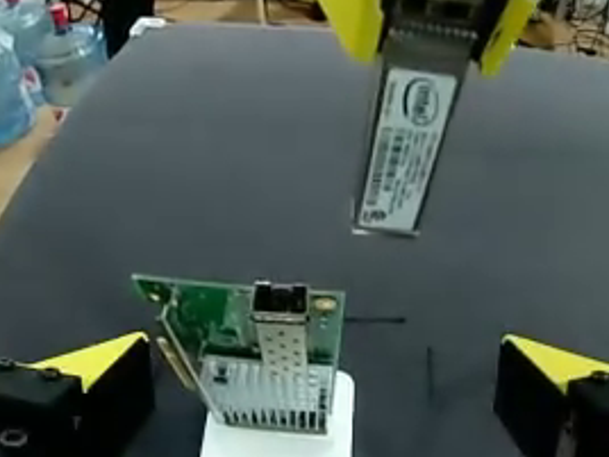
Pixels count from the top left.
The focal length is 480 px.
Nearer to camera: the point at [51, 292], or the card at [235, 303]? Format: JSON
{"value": "card at [235, 303]"}
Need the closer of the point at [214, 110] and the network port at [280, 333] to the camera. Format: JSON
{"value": "network port at [280, 333]"}
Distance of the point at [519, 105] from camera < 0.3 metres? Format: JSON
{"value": false}
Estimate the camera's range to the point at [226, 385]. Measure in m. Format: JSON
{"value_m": 0.190}
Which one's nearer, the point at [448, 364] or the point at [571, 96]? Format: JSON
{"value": "point at [448, 364]"}
